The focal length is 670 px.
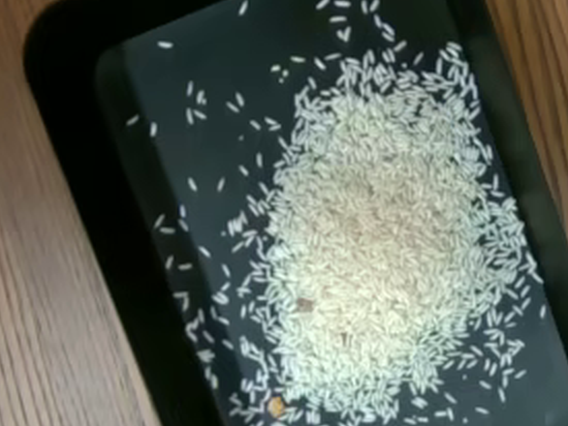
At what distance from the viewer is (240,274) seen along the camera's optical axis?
0.321 m

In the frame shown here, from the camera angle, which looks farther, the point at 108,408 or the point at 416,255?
the point at 108,408

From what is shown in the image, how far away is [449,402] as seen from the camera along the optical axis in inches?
11.83

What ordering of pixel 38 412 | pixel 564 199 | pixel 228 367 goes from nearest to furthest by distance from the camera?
pixel 564 199 → pixel 228 367 → pixel 38 412

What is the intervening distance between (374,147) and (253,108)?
59mm

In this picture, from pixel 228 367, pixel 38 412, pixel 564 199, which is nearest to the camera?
pixel 564 199

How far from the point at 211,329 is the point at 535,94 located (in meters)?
0.186

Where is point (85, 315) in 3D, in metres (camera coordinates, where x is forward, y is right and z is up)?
(0.341, -0.095, -0.051)

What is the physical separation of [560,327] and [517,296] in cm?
2.5

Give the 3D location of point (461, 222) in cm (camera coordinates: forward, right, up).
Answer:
(29.7, 8.1, -0.4)

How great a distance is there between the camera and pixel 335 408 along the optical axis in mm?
312

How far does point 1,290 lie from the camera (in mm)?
350

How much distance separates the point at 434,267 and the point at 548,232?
0.054m

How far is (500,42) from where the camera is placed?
29.8 centimetres

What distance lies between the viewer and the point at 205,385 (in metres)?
0.325

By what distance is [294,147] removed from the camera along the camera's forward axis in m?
0.315

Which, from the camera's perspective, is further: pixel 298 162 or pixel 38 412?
pixel 38 412

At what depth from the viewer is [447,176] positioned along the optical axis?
29.9cm

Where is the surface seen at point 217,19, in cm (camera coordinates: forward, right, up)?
(32.2, -2.9, 8.7)

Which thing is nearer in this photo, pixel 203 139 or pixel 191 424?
pixel 191 424

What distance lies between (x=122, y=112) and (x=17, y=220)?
0.075m

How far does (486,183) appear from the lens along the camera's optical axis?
29.6 cm

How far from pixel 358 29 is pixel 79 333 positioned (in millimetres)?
197
